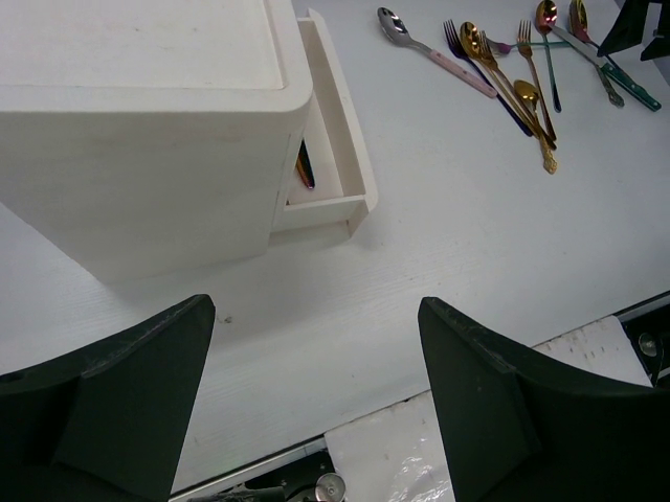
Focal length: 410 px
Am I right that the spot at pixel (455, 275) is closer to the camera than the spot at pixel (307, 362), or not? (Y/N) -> N.
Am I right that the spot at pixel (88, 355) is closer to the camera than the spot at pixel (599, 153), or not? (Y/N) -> Y.
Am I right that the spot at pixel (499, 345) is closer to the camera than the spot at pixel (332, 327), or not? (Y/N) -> Y.
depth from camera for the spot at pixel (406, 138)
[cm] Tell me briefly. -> The distance between the lens and the spot at pixel (406, 138) is 54.3 centimeters.
